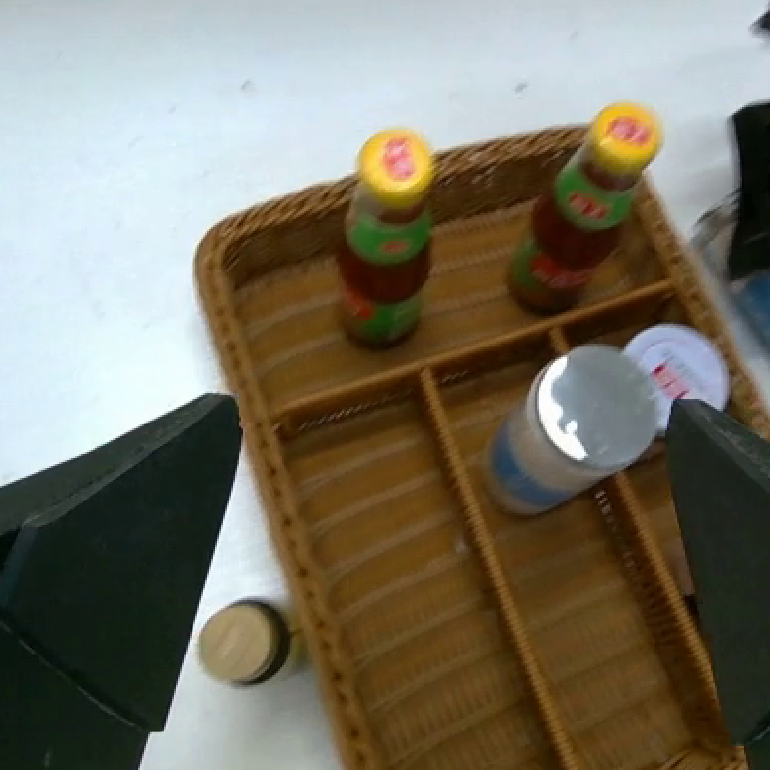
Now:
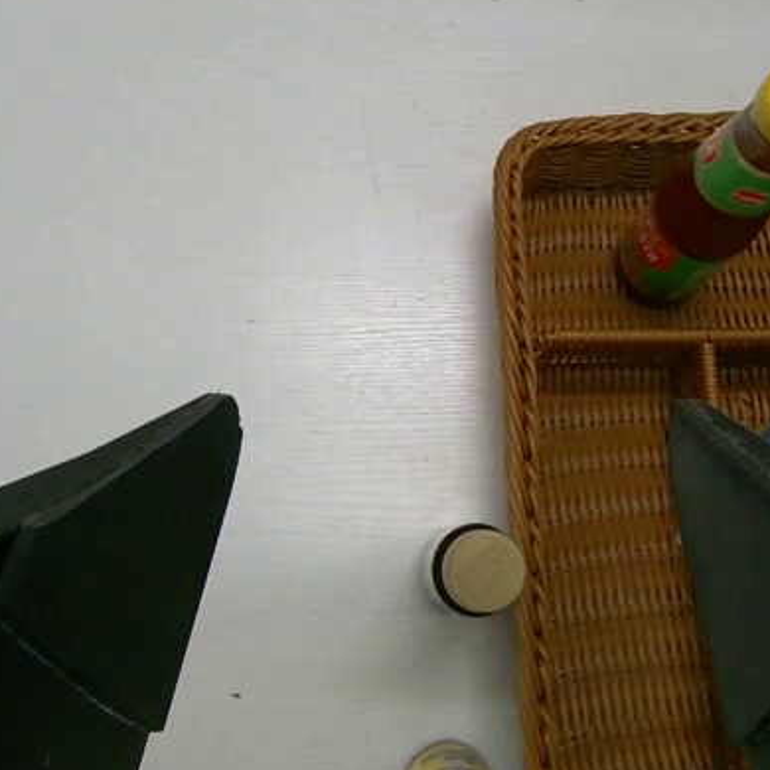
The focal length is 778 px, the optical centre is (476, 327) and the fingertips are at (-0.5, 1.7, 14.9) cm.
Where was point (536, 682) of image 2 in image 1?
[343, 721]
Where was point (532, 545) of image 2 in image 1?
[309, 601]
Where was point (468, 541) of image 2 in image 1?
[211, 625]
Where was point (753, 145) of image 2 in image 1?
[375, 206]
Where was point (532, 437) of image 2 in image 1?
[288, 504]
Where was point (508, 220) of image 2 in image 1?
[217, 315]
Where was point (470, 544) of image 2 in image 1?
[212, 628]
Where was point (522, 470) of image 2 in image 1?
[287, 537]
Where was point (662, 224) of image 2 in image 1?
[350, 281]
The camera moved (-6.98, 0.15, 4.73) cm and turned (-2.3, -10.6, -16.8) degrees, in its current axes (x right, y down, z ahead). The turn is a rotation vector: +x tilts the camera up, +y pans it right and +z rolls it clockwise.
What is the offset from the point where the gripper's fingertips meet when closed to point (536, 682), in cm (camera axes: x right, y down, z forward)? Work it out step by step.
Match in image 1: (343, 721)
Lens distortion: small
With the camera's turn undone = (343, 721) rotated by (2.3, 10.6, 16.8) degrees = (389, 641)
Disparity in x = 389 - 536 = -147 px
Pixels from centre = 389 - 476 = -87 px
Depth = (focal length * move right - pixels from centre * move ahead) / disparity = (778 * (-6.98) - (-87) * 4.73) / (-147) = (-5430.44 - (-411.51)) / (-147) = -5018.93 / (-147) = 34.1 cm
Right of the camera = (x - centre x) * depth / focal length = (536 - 476) * 34.1 / 778 = 2.6 cm
Down from the camera = (y - centre y) * depth / focal length = (682 - 327) * 34.1 / 778 = 15.6 cm
From the fingertips = (right, down, depth) - fingertips = (2.6, 15.6, 34.1) - (-0.5, 1.7, 14.9) = (3.1, 13.9, 19.2) cm
Would the fingertips close on that exact spot? no
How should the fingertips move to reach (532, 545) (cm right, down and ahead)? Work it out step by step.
Match in image 1: (309, 601)
Lens distortion: small
With the camera's turn undone = (309, 601) rotated by (2.3, 10.6, 16.8) degrees = (390, 522)
Disparity in x = 390 - 532 = -142 px
Pixels from centre = 390 - 476 = -86 px
Depth = (focal length * move right - pixels from centre * move ahead) / disparity = (778 * (-6.98) - (-86) * 4.73) / (-142) = (-5430.44 - (-406.78)) / (-142) = -5023.66 / (-142) = 35.4 cm
Right of the camera = (x - centre x) * depth / focal length = (532 - 476) * 35.4 / 778 = 2.5 cm
Down from the camera = (y - centre y) * depth / focal length = (545 - 327) * 35.4 / 778 = 9.9 cm
From the fingertips = (right, down, depth) - fingertips = (2.5, 9.9, 35.4) - (-0.5, 1.7, 14.9) = (3.0, 8.2, 20.5) cm
Would the fingertips close on that exact spot? no
